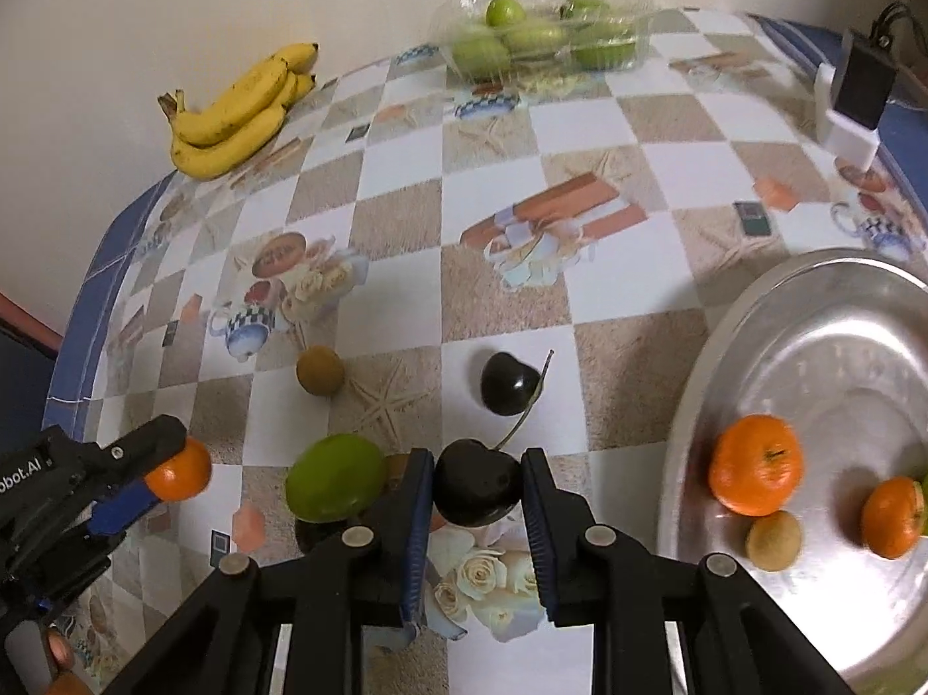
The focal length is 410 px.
The dark fruit at column 475, row 479 vs the green fruit at column 340, row 473, which is nearer the lens?
Options: the dark fruit | the green fruit
Answer:
the dark fruit
I want to know how far the brown fruit at column 321, row 371 is from the camera.
Options: 39.8cm | 20.4cm
Answer:
20.4cm
Jaw opening for the brown fruit at column 321, row 371?
Options: 2.8cm | 7.0cm | 4.5cm | 11.1cm
Answer:
2.8cm
